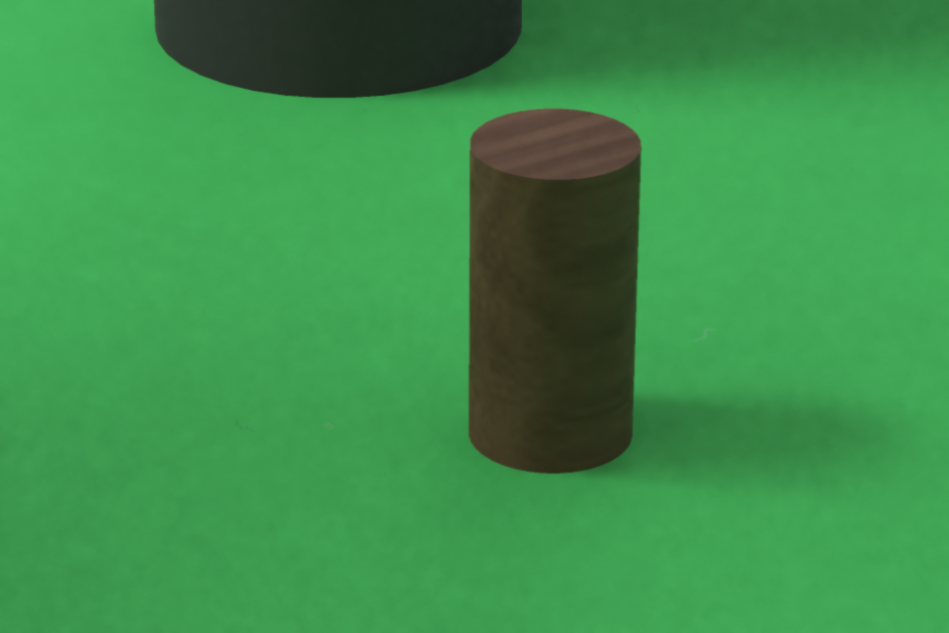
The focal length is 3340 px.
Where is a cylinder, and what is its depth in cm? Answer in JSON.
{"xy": [553, 289], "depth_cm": 59.5}
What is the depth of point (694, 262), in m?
0.690
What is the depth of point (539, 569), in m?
0.583
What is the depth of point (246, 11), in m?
0.758
